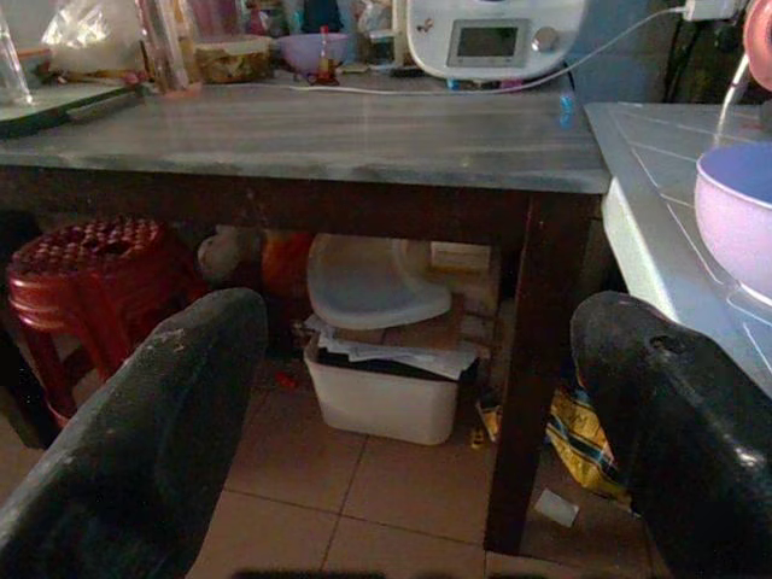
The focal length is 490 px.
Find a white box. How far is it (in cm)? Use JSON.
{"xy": [368, 403], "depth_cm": 96.7}
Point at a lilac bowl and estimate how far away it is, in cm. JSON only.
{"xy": [732, 199], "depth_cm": 22.8}
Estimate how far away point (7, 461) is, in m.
1.006
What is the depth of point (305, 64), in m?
0.911
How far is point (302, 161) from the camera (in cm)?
49.4
